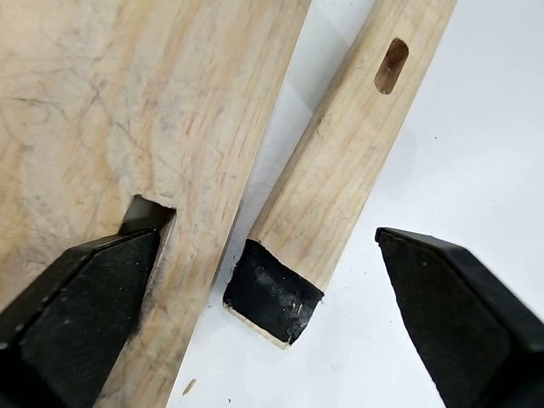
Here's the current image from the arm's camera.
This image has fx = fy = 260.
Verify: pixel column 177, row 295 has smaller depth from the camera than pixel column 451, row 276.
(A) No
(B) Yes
A
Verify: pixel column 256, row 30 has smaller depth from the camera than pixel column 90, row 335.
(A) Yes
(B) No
B
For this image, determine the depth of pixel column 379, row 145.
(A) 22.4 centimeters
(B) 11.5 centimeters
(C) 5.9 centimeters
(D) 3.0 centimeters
B
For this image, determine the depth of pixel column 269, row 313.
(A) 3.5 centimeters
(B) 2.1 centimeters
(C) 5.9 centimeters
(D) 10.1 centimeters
D
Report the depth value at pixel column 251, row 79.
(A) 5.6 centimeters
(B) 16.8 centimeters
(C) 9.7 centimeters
C
